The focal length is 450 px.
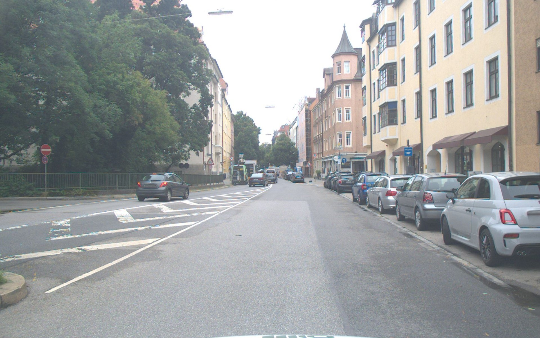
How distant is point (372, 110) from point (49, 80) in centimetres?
3232

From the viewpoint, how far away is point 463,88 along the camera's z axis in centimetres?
2541

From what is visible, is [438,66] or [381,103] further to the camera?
[381,103]

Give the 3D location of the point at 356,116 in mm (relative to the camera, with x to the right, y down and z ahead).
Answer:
(12009, -6972, 66511)

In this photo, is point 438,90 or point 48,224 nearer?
point 48,224

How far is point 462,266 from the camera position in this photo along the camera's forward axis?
7.55 meters

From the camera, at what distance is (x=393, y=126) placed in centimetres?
3869

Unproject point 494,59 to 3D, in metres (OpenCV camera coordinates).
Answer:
(10.74, -4.94, 22.16)

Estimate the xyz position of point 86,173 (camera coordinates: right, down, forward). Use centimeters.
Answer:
(-1460, 50, 3525)

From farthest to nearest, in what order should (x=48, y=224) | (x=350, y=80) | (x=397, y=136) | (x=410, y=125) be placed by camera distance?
(x=350, y=80) → (x=397, y=136) → (x=410, y=125) → (x=48, y=224)

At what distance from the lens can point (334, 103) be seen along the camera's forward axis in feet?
223

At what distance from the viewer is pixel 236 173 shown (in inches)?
2467

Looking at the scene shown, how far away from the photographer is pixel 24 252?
854 centimetres

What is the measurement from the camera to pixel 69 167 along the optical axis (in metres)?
34.1

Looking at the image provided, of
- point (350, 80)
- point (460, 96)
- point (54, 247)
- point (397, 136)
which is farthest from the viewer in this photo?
point (350, 80)

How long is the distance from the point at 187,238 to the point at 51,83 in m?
18.0

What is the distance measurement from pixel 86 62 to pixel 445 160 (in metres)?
24.5

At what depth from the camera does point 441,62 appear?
28.7m

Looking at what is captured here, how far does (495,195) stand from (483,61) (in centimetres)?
1800

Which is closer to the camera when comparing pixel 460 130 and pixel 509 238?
pixel 509 238

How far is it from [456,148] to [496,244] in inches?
838

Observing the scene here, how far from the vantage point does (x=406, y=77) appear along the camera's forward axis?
3623 centimetres

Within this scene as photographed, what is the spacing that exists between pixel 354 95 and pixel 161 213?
5320cm
